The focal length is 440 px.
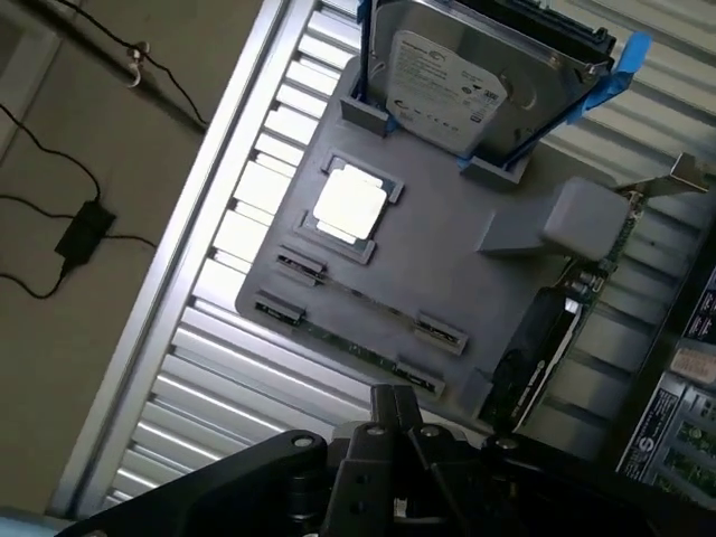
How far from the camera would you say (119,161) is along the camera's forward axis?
3.868ft

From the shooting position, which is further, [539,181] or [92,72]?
[92,72]

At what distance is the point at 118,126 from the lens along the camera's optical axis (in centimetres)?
117.8

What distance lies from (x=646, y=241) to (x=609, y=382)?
0.109m

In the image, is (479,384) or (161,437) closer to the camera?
(479,384)

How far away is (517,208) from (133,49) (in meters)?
0.497

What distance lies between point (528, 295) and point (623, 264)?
0.258ft

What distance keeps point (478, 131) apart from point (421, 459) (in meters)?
0.212

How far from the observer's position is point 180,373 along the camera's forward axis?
1.097 feet

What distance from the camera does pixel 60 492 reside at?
33.3 cm

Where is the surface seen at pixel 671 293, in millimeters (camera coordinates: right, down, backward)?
(235, 15, -325)

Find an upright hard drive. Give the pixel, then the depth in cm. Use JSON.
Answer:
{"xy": [477, 67], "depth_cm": 19.7}

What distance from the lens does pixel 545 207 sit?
0.658 ft

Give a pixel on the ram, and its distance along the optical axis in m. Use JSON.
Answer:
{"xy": [349, 347], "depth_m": 0.323}

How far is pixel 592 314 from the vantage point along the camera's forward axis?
0.327 metres

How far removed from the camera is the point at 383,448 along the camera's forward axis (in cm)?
10.1

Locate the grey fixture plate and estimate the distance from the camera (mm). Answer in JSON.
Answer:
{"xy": [446, 281], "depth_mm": 319}

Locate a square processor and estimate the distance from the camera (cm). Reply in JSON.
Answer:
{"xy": [351, 208], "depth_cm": 30.5}

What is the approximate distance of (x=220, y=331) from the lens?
0.333 meters

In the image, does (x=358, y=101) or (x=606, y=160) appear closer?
(x=358, y=101)

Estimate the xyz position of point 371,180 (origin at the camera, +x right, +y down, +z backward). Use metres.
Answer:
(0.010, -0.065, -0.307)
